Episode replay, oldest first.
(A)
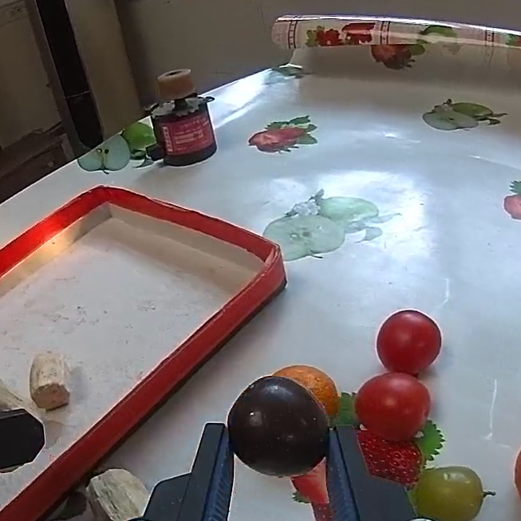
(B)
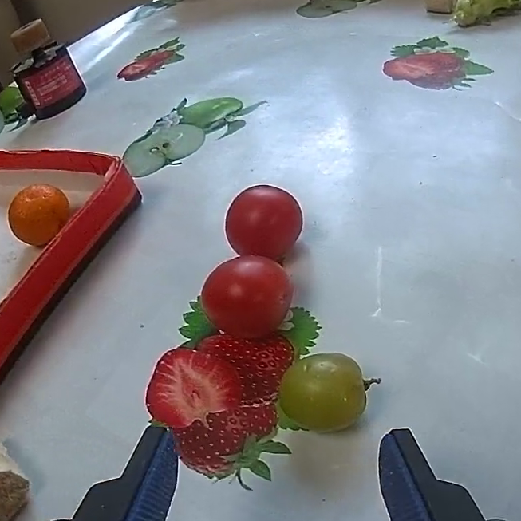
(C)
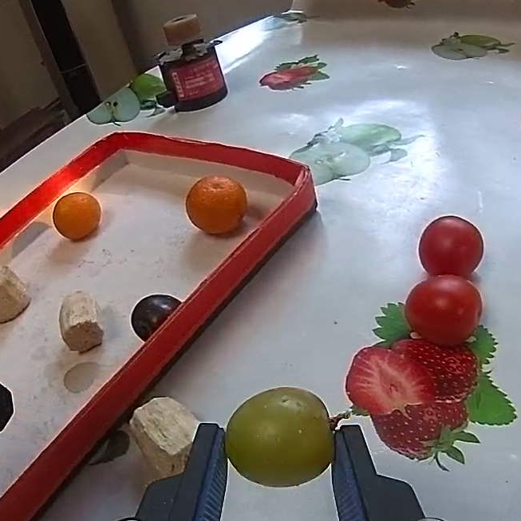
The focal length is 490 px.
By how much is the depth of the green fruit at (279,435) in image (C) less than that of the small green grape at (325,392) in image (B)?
0.034 meters
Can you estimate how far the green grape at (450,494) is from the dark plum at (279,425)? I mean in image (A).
0.104 meters
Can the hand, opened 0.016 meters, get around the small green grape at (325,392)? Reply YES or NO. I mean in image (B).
NO
